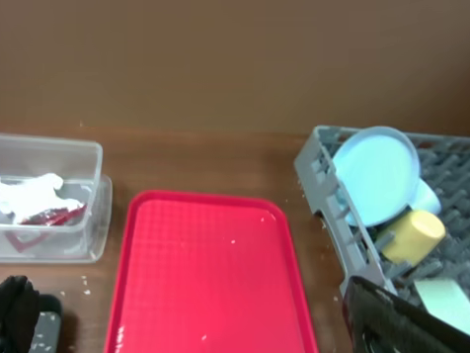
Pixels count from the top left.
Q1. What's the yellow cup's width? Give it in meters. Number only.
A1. 0.069

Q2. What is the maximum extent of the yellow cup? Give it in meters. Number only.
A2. 0.100

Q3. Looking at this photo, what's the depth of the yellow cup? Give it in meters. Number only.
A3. 0.504

